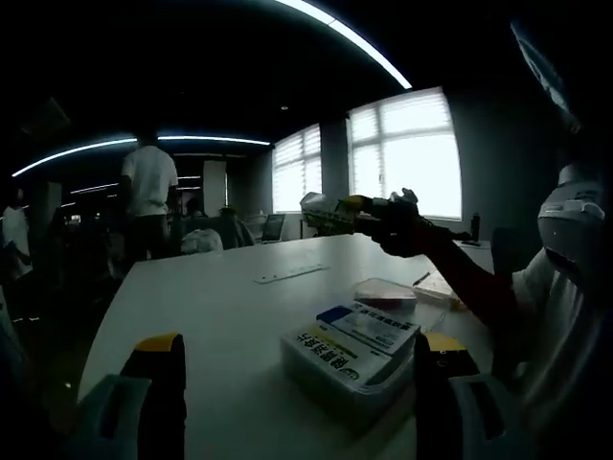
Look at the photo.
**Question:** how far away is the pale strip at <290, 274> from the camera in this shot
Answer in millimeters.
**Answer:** Roughly 652 mm from the viewpoint.

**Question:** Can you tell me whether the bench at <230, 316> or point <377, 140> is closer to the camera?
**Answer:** Looks like the bench at <230, 316>.

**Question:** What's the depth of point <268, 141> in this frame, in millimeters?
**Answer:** Roughly 4879 mm.

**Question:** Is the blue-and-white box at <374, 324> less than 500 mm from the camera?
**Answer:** Yes

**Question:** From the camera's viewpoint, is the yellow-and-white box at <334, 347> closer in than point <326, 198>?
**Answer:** Yes

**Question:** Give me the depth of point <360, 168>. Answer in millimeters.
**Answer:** The camera is 3074 mm from point <360, 168>.

